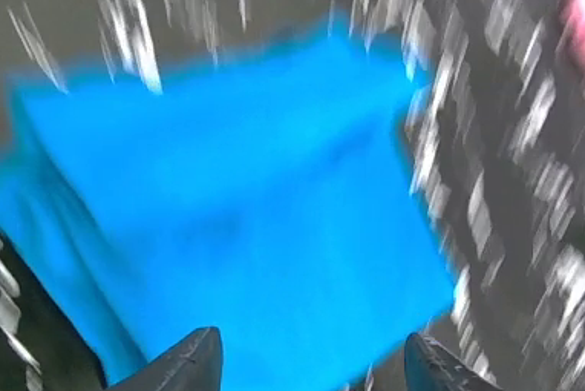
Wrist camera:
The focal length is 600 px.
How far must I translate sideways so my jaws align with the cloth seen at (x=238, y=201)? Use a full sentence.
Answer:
The left/right displacement of the cloth seen at (x=238, y=201) relative to the tool tip is 0.042m left.
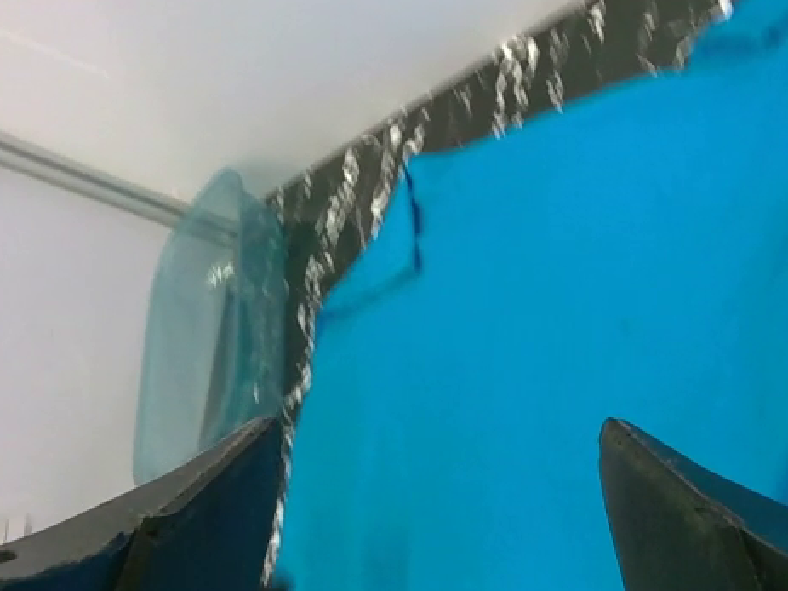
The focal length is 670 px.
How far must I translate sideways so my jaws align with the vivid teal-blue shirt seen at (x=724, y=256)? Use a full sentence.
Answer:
The left/right displacement of the vivid teal-blue shirt relative to the tool tip is 0.156m right.
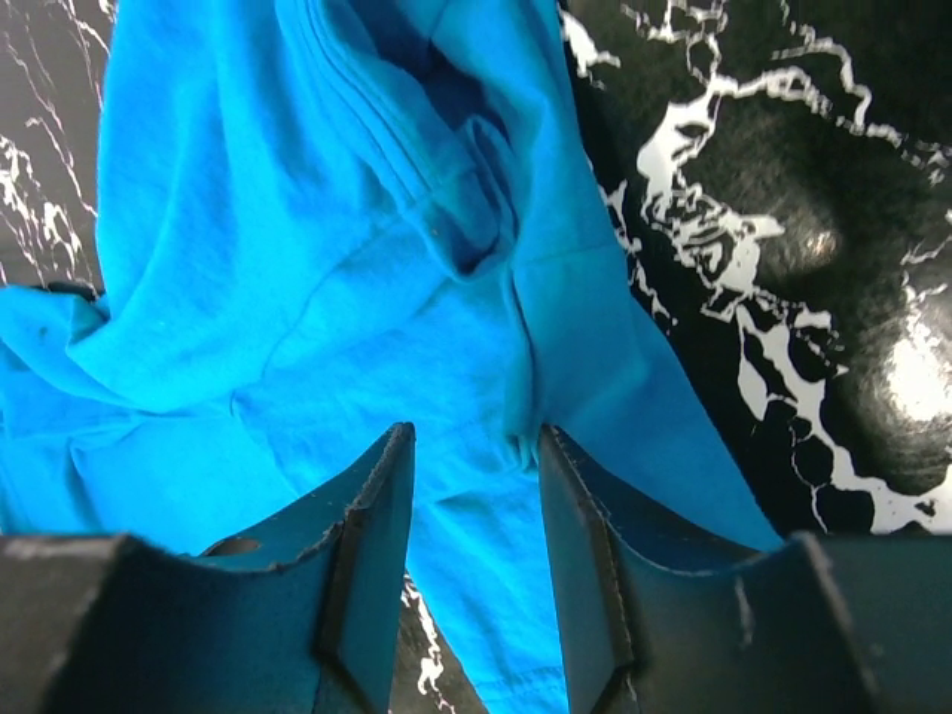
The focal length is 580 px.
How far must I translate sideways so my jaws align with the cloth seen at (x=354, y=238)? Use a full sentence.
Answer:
The left/right displacement of the cloth relative to the tool tip is 0.036m left.
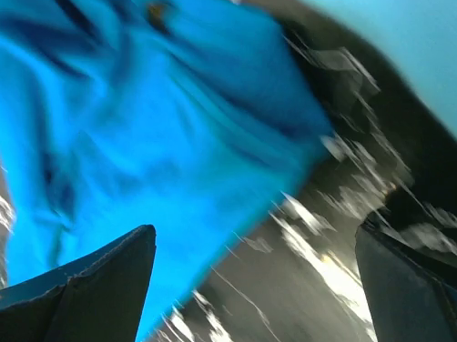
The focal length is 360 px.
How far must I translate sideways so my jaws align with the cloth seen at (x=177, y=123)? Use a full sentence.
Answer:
The left/right displacement of the cloth seen at (x=177, y=123) relative to the tool tip is 0.040m left.
